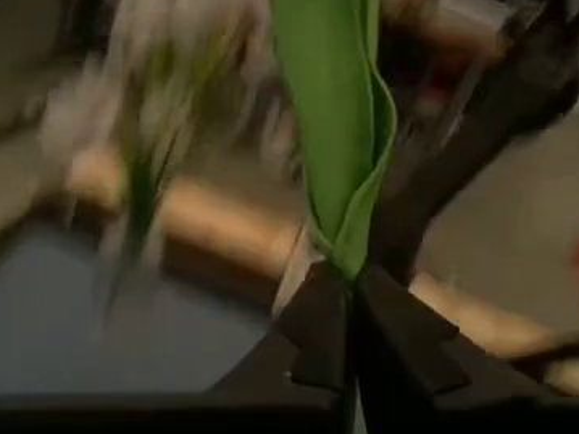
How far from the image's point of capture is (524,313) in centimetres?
234.1

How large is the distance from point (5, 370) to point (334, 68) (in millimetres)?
437

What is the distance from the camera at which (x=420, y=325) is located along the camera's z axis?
0.248 feet

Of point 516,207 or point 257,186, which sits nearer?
point 257,186

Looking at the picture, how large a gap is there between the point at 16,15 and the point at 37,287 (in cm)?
351.3

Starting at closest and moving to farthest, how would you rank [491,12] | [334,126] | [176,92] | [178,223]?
1. [334,126]
2. [176,92]
3. [178,223]
4. [491,12]

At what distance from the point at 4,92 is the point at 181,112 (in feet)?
8.491

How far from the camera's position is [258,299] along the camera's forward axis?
58.4cm

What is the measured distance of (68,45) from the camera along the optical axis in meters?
3.195

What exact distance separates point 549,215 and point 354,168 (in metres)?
3.666

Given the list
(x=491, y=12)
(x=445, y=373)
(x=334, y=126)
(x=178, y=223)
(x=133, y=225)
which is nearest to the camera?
(x=445, y=373)

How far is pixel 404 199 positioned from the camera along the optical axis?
534mm

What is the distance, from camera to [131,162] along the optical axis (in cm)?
37.9

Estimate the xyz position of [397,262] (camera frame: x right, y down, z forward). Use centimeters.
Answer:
(10.9, 4.5, 52.4)

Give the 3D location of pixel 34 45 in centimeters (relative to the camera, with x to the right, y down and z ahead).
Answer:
(-149.4, -100.4, 307.0)

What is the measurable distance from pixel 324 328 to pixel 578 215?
3.978 m

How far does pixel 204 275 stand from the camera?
591 millimetres

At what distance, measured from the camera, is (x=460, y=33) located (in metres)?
2.334

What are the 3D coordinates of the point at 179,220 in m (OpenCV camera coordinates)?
(-0.139, 0.004, 0.671)

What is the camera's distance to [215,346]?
525mm

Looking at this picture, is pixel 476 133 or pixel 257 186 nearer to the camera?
pixel 476 133

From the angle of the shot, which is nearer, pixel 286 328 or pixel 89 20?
pixel 286 328

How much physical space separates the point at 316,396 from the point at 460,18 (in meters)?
2.566
